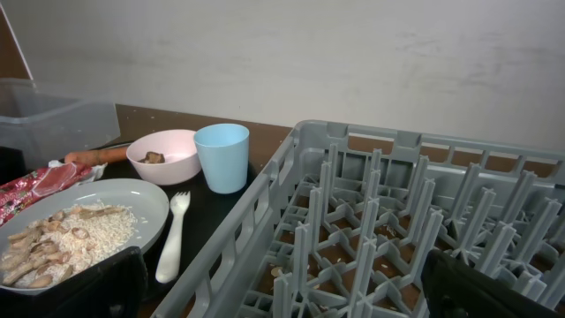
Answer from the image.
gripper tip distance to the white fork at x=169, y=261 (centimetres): 25
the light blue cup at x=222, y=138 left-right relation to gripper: left
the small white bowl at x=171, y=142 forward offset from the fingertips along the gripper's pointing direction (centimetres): 39
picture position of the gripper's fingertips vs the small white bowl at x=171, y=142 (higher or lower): lower
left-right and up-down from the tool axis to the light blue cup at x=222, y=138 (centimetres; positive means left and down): [+9, +8]
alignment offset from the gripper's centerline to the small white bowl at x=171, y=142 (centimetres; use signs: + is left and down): [+19, +11]
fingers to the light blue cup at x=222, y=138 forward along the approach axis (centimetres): 34
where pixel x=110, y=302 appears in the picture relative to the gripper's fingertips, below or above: below
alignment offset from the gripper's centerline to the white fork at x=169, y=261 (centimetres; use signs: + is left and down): [+12, +15]
